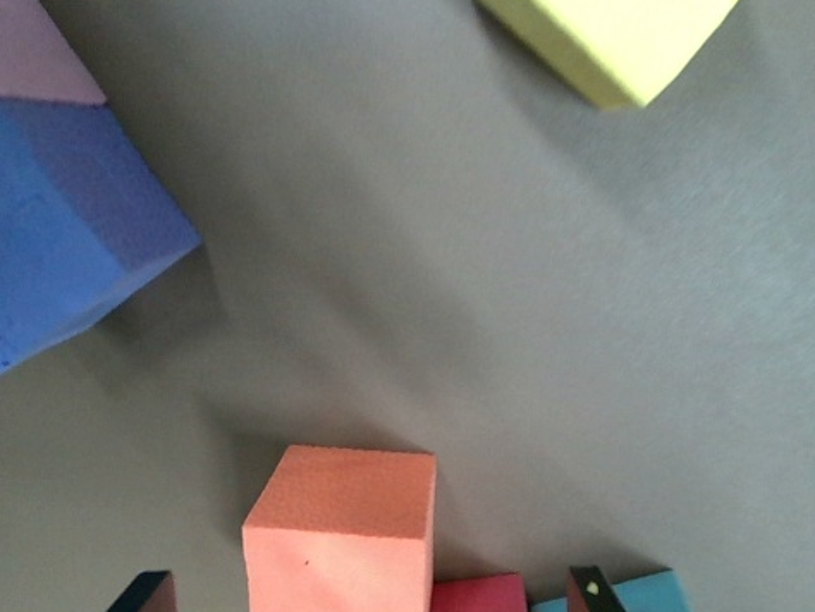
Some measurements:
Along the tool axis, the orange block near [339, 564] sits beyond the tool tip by 4.8 cm.
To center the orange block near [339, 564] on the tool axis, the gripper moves 1.4 cm to the left and 2.0 cm down.
